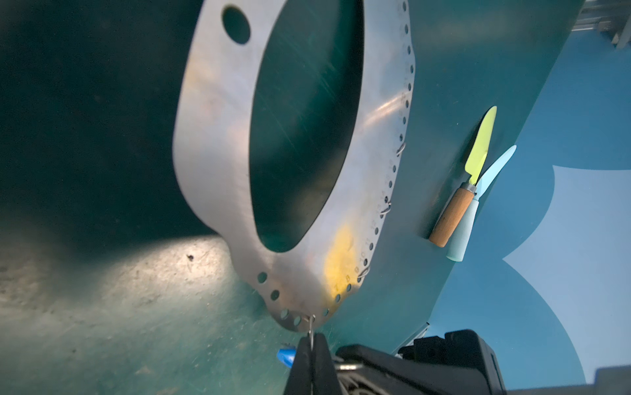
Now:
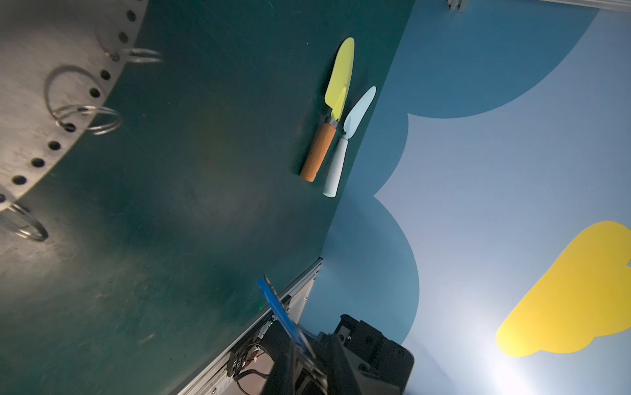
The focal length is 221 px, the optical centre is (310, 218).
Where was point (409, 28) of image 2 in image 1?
[553, 77]
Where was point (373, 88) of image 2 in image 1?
[511, 149]
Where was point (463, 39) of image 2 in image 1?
out of view
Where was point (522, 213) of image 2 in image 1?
out of view
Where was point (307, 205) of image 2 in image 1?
[427, 268]
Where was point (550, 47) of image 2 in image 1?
out of view
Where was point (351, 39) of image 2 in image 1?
[494, 108]
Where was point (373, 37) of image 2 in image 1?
[514, 99]
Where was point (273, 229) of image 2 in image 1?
[397, 292]
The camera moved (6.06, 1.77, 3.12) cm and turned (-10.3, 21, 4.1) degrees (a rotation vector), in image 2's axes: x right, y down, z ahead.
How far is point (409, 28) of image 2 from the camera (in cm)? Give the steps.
In image 1: (553, 77)
Lens distortion: small, but non-square pixels can throw off triangulation
Depth by eye ≈ 51.3 cm
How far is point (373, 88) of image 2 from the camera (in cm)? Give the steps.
In image 1: (511, 149)
Lens distortion: small, but non-square pixels can throw off triangulation
Depth by eye ≈ 38.7 cm
